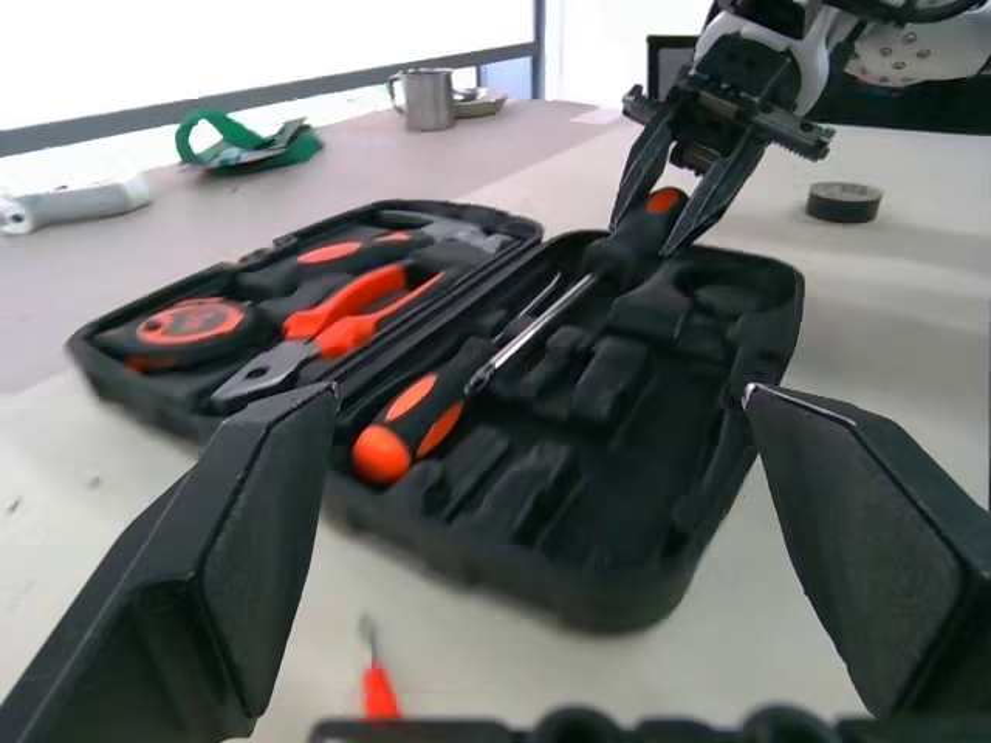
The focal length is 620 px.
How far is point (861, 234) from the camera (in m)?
0.427
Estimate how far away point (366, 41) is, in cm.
104.2
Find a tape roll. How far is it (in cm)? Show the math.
Location: (844, 198)
Edges: (807, 199), (878, 206)
Apparent size = √((878 - 807)² + (206 - 199)²) = 71 px
Real size ≈ 4.9 cm
Distance = focal length · real size / apparent size = 620 · 4.9 / 71 = 42.8 cm
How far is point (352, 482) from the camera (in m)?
0.211
